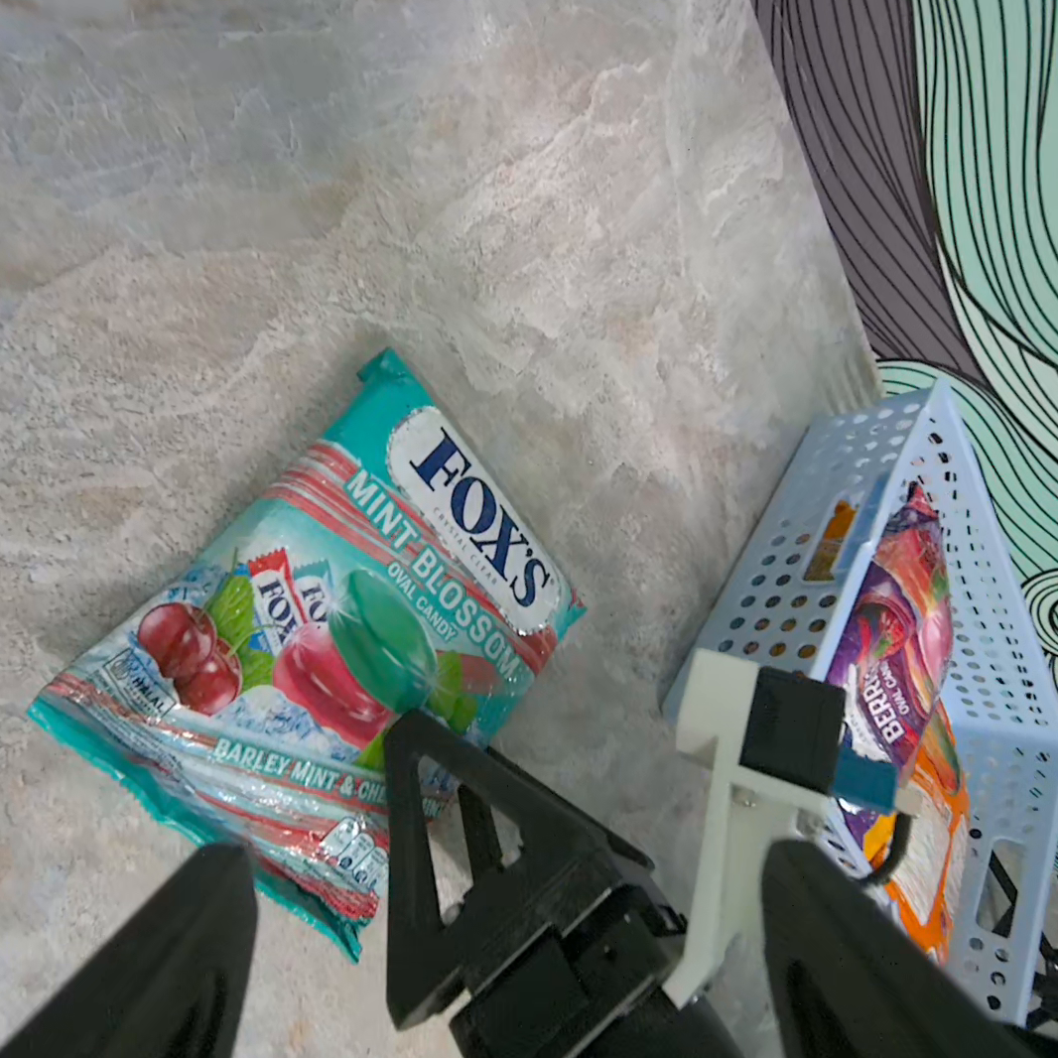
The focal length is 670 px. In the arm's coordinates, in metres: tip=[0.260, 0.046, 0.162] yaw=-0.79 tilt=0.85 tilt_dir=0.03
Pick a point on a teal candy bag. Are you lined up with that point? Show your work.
Teal candy bag: at (375, 598)
Going straight down, the gripper lands at: (235, 720)
Gap right in the image ≈ 0.047 m
Gap up in the image ≈ 0.033 m
Image right, in the arm's axes = (cos(yaw), sin(yaw)) = (cos(-0.79), sin(-0.79)) = (0.704, -0.710)
Image up, in the arm's axes = (-sin(yaw), cos(yaw)) = (0.710, 0.704)
Move = gap right · image right + gap up · image up = 0.047 · (0.704, -0.710) + 0.033 · (0.710, 0.704) = (0.057, -0.010) m
Target = tip + move = (0.260, 0.046) + (0.057, -0.010) = (0.317, 0.036) m
Distance to move = √(0.057² + (-0.010)²) = 0.058 m
Lined up (within 0.02 m)? 0.058 ≥ 0.02, so no
